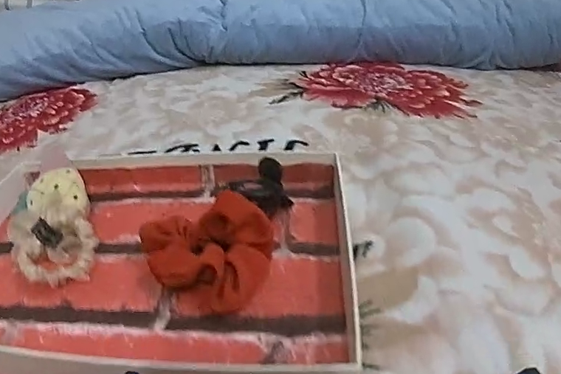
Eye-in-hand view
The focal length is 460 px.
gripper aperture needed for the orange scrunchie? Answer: Best guess: 8.8 cm.
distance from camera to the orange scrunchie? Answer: It's about 27.6 cm away.
